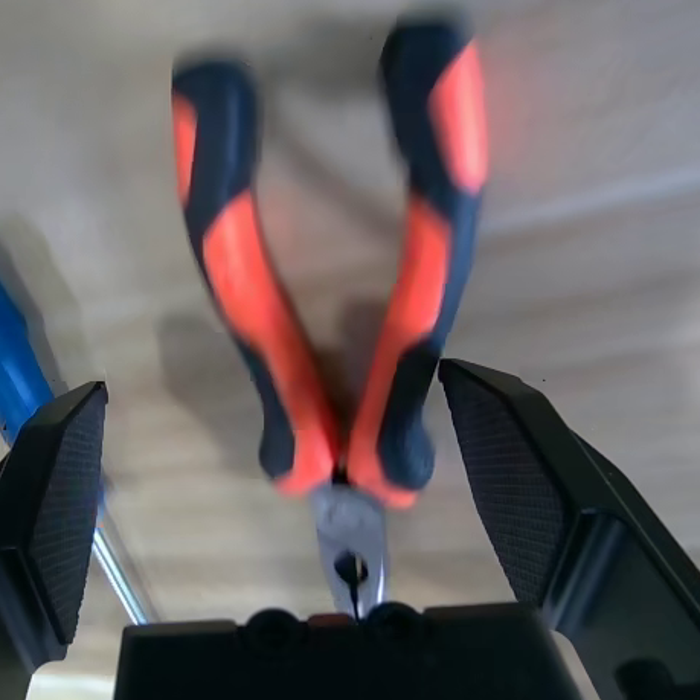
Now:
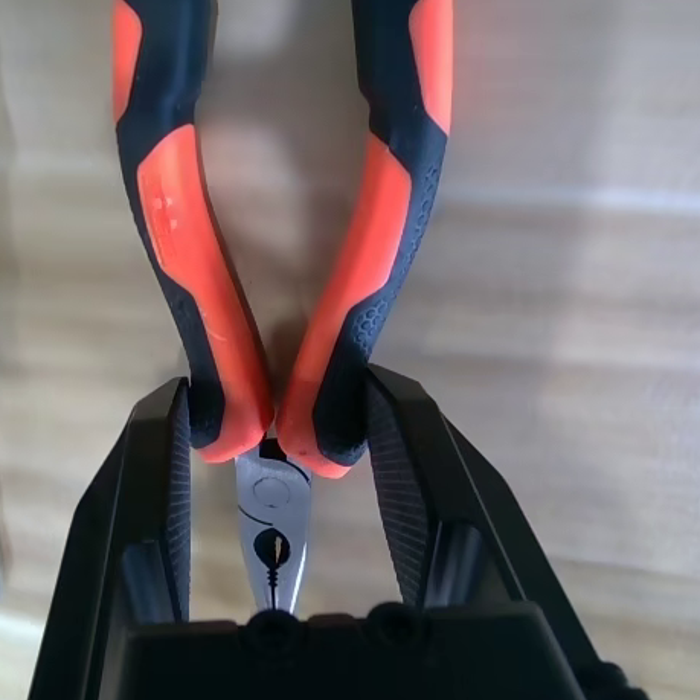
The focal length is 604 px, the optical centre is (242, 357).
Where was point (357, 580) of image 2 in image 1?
hidden
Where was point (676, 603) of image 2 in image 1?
out of view
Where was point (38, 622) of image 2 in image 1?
hidden
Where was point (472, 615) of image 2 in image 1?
on the gripper
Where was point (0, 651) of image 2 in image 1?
out of view
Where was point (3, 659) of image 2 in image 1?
out of view
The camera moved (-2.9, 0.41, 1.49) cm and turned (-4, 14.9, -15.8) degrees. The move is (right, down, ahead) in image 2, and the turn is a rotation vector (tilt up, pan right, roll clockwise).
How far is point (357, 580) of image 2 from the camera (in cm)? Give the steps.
In image 1: hidden, so can't triangulate
Estimated depth ≈ 15.6 cm
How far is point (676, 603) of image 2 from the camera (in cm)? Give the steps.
In image 1: out of view, so can't triangulate
Estimated depth ≈ 13.6 cm
